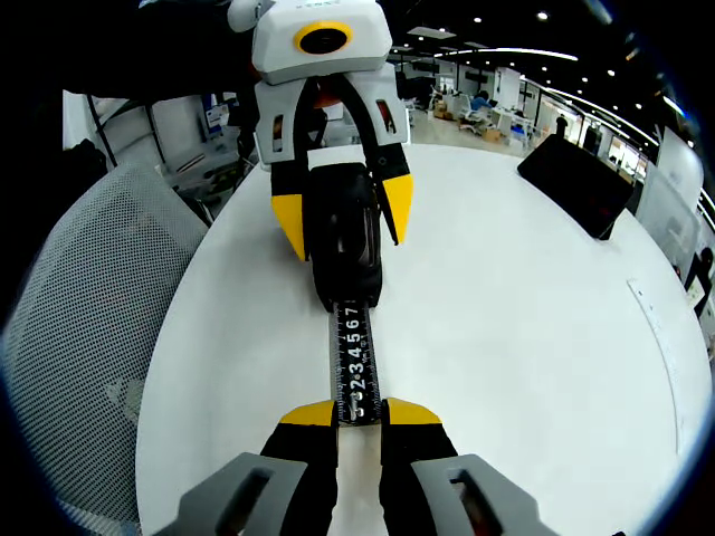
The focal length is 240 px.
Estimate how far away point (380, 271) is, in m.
0.16
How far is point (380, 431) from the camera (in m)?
0.12
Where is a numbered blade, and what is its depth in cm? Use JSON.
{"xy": [355, 373], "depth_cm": 12.5}
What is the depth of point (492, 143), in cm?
277.1
